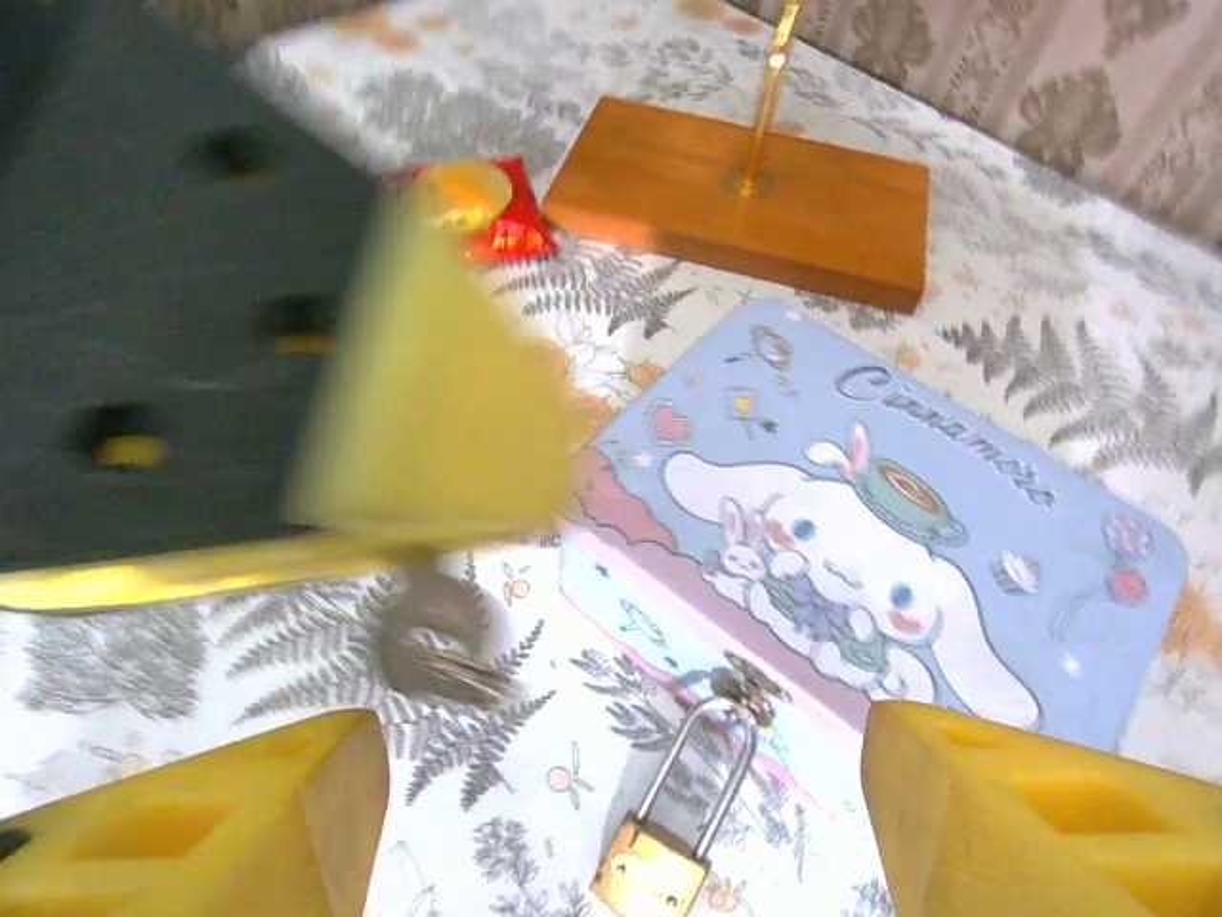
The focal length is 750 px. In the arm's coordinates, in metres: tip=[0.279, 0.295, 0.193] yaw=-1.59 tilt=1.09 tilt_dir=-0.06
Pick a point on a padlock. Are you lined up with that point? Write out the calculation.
Padlock: pixel (653, 866)
Where the gripper would land, going straight down: (586, 910)
Error right in the picture ~ 0.020 m
Error up in the picture ~ 0.009 m
Picture right, in the arm's axes = (cos(yaw), sin(yaw)) = (cos(-1.59), sin(-1.59)) = (-0.019, -1.000)
Picture up, in the arm's axes = (-sin(yaw), cos(yaw)) = (1.000, -0.019)
Move = error right * picture right + error up * picture up = 0.020 * (-0.019, -1.000) + 0.009 * (1.000, -0.019) = (0.009, -0.020) m
Goal = tip + move = (0.279, 0.295) + (0.009, -0.020) = (0.288, 0.275) m
Distance to move = sqrt(0.009**2 + (-0.020)**2) = 0.022 m
Lined up (within 0.02 m)? 0.022 >= 0.02, so no
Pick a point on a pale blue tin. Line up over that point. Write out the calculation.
Pale blue tin: pixel (869, 518)
Where the gripper would land, going straight down: (586, 910)
Error right in the picture ~ 0.087 m
Error up in the picture ~ 0.100 m
Picture right, in the arm's axes = (cos(yaw), sin(yaw)) = (cos(-1.59), sin(-1.59)) = (-0.019, -1.000)
Picture up, in the arm's axes = (-sin(yaw), cos(yaw)) = (1.000, -0.019)
Move = error right * picture right + error up * picture up = 0.087 * (-0.019, -1.000) + 0.100 * (1.000, -0.019) = (0.098, -0.089) m
Goal = tip + move = (0.279, 0.295) + (0.098, -0.089) = (0.377, 0.206) m
Distance to move = sqrt(0.098**2 + (-0.089)**2) = 0.132 m
Lined up to begin with (within 0.02 m)? 0.132 >= 0.02, so no
